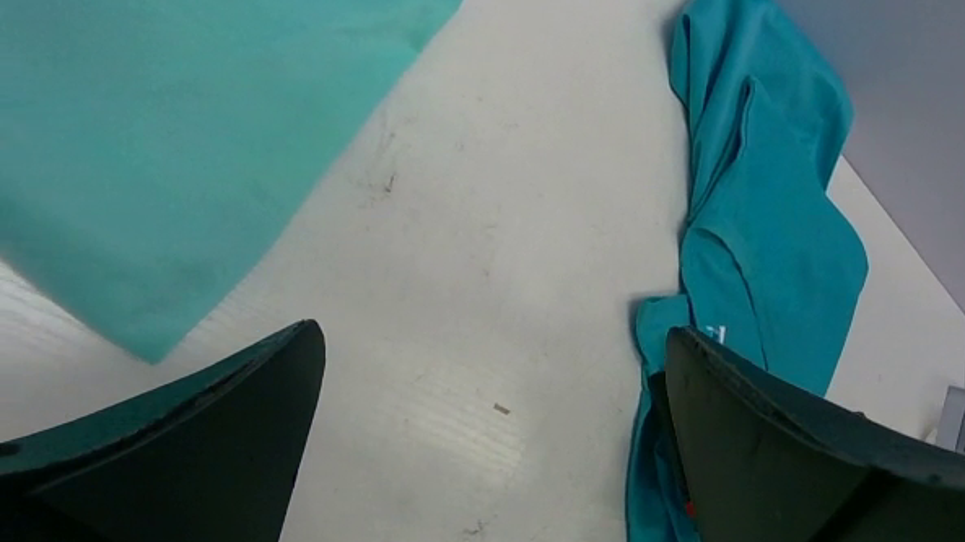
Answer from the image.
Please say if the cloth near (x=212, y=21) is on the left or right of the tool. left
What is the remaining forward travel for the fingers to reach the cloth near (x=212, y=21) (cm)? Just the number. 11.4
